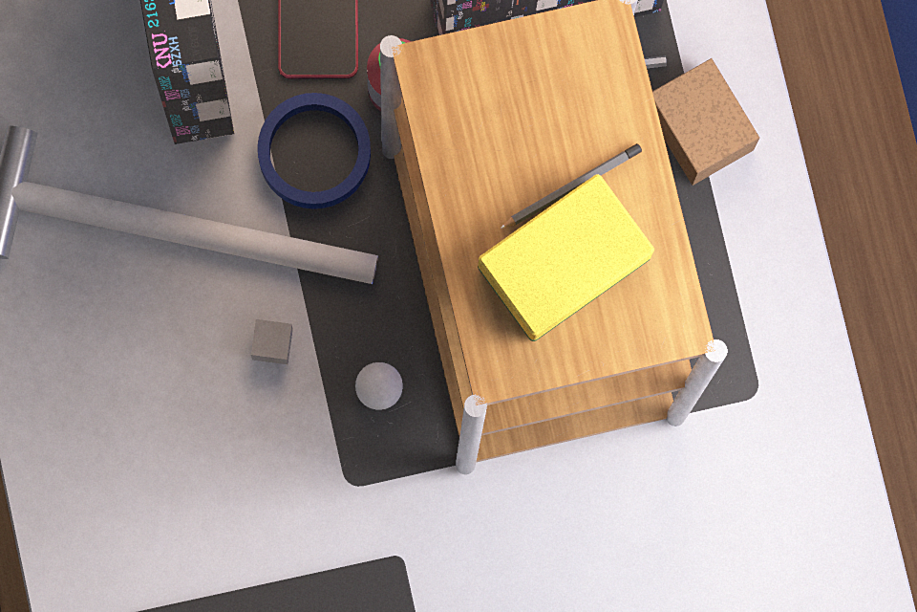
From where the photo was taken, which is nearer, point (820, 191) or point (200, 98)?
point (200, 98)

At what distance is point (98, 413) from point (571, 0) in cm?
52.8

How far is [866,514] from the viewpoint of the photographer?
2.967m

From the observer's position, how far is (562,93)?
263.0cm

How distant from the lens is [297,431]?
116.92 inches

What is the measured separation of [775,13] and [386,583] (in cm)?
98.1

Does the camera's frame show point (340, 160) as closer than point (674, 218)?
No

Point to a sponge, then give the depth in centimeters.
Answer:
[565,257], 257.6 centimeters

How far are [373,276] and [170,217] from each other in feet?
0.588

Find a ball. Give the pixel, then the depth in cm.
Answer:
(378,385), 293.7 cm

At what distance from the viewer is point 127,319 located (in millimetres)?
2982

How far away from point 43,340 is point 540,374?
56.2cm

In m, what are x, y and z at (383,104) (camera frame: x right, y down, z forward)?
(-0.060, -0.161, 2.809)

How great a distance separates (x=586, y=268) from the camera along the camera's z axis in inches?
101.36

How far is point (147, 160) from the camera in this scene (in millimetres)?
3005

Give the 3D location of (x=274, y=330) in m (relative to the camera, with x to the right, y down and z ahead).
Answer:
(-0.154, 0.020, 2.952)

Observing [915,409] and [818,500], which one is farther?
[915,409]

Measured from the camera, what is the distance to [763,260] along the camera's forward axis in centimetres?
300.0

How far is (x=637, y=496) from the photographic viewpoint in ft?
9.731
